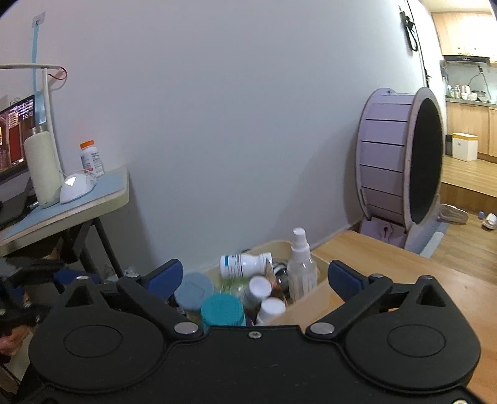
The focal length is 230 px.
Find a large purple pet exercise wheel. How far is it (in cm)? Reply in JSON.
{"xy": [399, 150], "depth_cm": 83.0}
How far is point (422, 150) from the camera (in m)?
1.290
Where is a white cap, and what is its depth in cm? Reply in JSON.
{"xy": [271, 307], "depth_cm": 25.1}
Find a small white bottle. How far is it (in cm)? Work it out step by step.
Location: (301, 267)
Edges: (287, 265), (315, 262)
Size in pixels = √((315 − 287)² + (265 − 262)²) = 28 px
Real size ≈ 3.6 cm
Distance = focal length × real size ÷ size in pixels = 230 × 3.6 ÷ 28 = 29.6 cm
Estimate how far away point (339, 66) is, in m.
1.000
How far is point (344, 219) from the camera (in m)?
1.304
